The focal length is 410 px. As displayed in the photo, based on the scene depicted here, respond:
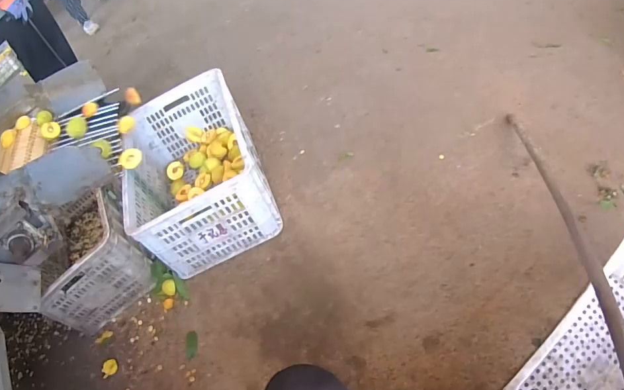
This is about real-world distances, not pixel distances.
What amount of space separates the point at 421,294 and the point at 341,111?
0.693 m

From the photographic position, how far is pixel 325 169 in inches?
47.15

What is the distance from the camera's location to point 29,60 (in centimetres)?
139.0

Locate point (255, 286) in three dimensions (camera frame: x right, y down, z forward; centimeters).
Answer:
(-15.1, 23.5, 104.1)

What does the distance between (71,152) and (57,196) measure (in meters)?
0.132

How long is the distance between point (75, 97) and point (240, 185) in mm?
631

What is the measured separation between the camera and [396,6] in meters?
1.713

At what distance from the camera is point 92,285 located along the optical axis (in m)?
0.986

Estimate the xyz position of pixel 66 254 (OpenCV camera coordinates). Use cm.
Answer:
(-86.6, 16.3, 123.4)

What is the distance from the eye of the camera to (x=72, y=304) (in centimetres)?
97.8

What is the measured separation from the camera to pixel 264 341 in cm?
94.2

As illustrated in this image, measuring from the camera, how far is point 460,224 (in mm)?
994

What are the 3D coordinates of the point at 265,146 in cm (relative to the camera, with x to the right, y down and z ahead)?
(-15.4, -16.0, 132.9)

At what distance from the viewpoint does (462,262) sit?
938mm

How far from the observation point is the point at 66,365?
103.5cm

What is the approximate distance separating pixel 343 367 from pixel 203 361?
0.371 meters
